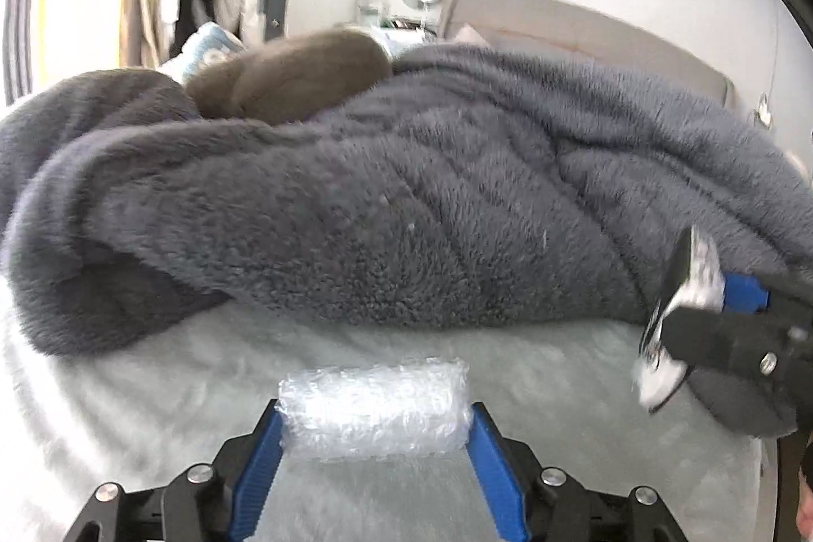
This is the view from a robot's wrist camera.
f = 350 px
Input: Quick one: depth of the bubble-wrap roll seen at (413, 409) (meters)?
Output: 0.101
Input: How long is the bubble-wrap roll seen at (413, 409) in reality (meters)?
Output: 0.059
